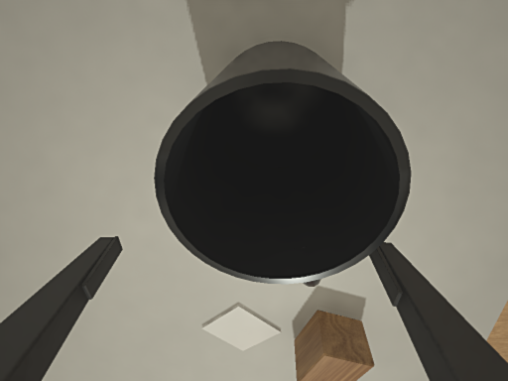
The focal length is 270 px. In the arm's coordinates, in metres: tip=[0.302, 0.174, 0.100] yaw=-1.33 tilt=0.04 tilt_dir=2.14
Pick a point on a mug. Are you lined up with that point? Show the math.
Mug: at (282, 170)
Spot straight below the gripper: (256, 154)
Offset right in the picture ≈ 0.017 m
Offset up in the picture ≈ -0.008 m
Picture right, in the arm's axes = (cos(yaw), sin(yaw)) = (cos(-1.33), sin(-1.33)) = (0.238, -0.971)
Picture up, in the arm's axes = (-sin(yaw), cos(yaw)) = (0.971, 0.238)
Move = offset right * picture right + offset up * picture up = 0.017 * (0.238, -0.971) + (-0.008) * (0.971, 0.238) = (-0.004, -0.018) m
Goal = tip + move = (0.302, 0.174) + (-0.004, -0.018) = (0.298, 0.156) m
Length of the move = sqrt((-0.004)^2 + (-0.018)^2) = 0.018 m
Lined up (within 0.02 m)? 0.018 < 0.02, so yes
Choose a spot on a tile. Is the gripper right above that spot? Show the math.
Tile: at (241, 327)
Spot straight below the gripper: (256, 154)
Offset right in the picture ≈ -0.014 m
Offset up in the picture ≈ -0.209 m
Picture right, in the arm's axes = (cos(yaw), sin(yaw)) = (cos(-1.33), sin(-1.33)) = (0.238, -0.971)
Picture up, in the arm's axes = (-sin(yaw), cos(yaw)) = (0.971, 0.238)
Move = offset right * picture right + offset up * picture up = -0.014 * (0.238, -0.971) + (-0.209) * (0.971, 0.238) = (-0.206, -0.036) m
Goal = tip + move = (0.302, 0.174) + (-0.206, -0.036) = (0.096, 0.138) m
Length of the move = sqrt((-0.206)^2 + (-0.036)^2) = 0.209 m
Lined up (within 0.02 m)? 0.209 >= 0.02, so no
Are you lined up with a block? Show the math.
Block: at (331, 349)
Spot straight below the gripper: (256, 154)
Offset right in the picture ≈ 0.071 m
Offset up in the picture ≈ -0.173 m
Picture right, in the arm's axes = (cos(yaw), sin(yaw)) = (cos(-1.33), sin(-1.33)) = (0.238, -0.971)
Picture up, in the arm's axes = (-sin(yaw), cos(yaw)) = (0.971, 0.238)
Move = offset right * picture right + offset up * picture up = 0.071 * (0.238, -0.971) + (-0.173) * (0.971, 0.238) = (-0.151, -0.110) m
Goal = tip + move = (0.302, 0.174) + (-0.151, -0.110) = (0.151, 0.064) m
Length of the move = sqrt((-0.151)^2 + (-0.110)^2) = 0.187 m
Lined up (within 0.02 m)? 0.187 >= 0.02, so no
